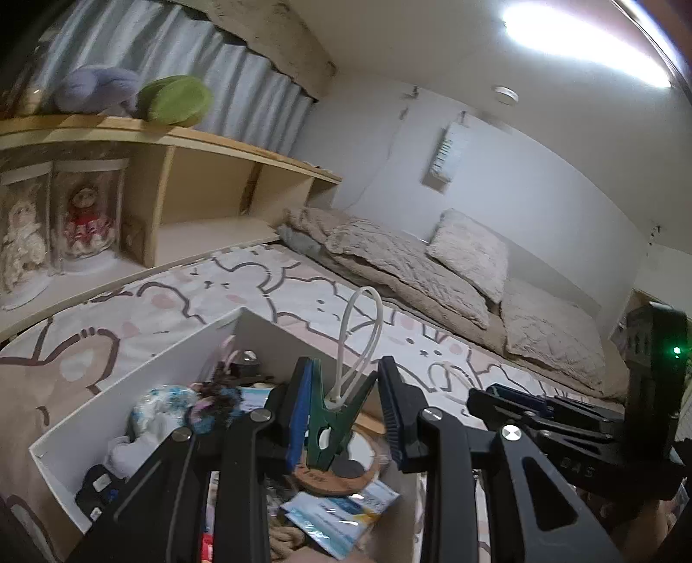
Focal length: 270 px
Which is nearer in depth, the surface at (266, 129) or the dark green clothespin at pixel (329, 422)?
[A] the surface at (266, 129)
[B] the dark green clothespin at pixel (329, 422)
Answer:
[B]
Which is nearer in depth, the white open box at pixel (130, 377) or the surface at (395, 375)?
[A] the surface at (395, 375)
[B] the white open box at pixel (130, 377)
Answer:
[A]
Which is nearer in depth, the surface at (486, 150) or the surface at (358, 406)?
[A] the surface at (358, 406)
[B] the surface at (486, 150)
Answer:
[A]
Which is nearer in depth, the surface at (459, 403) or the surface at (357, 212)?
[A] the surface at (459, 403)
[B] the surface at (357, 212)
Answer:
[A]
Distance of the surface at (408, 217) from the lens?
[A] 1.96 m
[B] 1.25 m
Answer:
[B]
